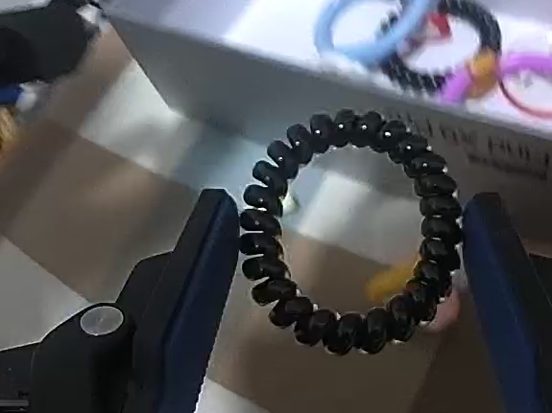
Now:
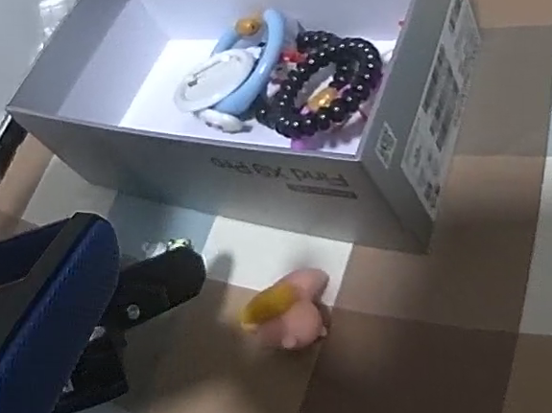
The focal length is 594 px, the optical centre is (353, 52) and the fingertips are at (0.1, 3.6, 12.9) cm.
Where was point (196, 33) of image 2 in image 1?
out of view
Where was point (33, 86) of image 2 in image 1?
out of view
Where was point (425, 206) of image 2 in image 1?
out of view
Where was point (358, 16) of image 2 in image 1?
out of view
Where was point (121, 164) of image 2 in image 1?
[202, 88]
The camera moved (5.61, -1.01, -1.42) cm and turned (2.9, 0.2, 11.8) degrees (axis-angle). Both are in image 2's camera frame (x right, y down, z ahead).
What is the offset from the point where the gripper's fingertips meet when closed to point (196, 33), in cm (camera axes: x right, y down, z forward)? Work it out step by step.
Match in image 1: out of view, so can't triangulate
Depth by eye ≈ 30.4 cm
Right of the camera ≈ -8.3 cm
Down from the camera ≈ -1.0 cm
Offset = (right, down, depth) - fingertips = (-8.3, -1.0, 30.4) - (0.1, 3.6, 12.9) = (-8.4, -4.6, 17.5) cm
If I closed now, would that point be between the fingertips? no
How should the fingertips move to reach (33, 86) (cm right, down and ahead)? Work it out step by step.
Match in image 1: out of view, so can't triangulate
Depth by eye ≈ 24.2 cm
Right of the camera ≈ -14.6 cm
Down from the camera ≈ 1.6 cm
Offset = (right, down, depth) - fingertips = (-14.6, 1.6, 24.2) - (0.1, 3.6, 12.9) = (-14.7, -2.0, 11.3) cm
If I closed now, would that point be between the fingertips? no
